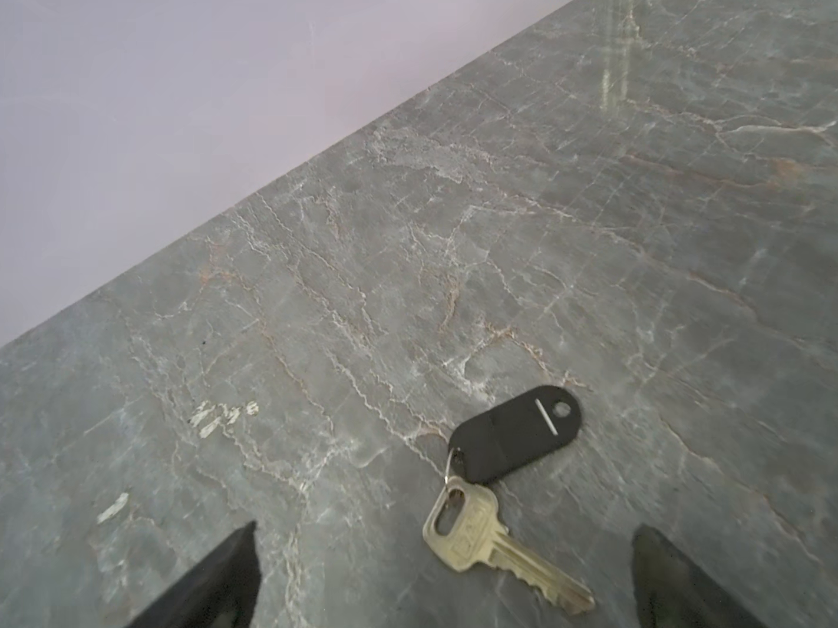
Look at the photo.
Input: How much further along its pointing direction must the tool tip go to reach the level of the key located at <475, 547>? Answer in millimeters. Just the number.
Output: 21
Input: whats the distance to the black tag located at <515, 430> from the gripper fingers
Answer in millimeters. Just the number.
Output: 55
Input: How far sideways must you move the gripper to be aligned with the key located at <475, 547>? Answer in millimeters. Just the number. Positive means right.
Output: +11
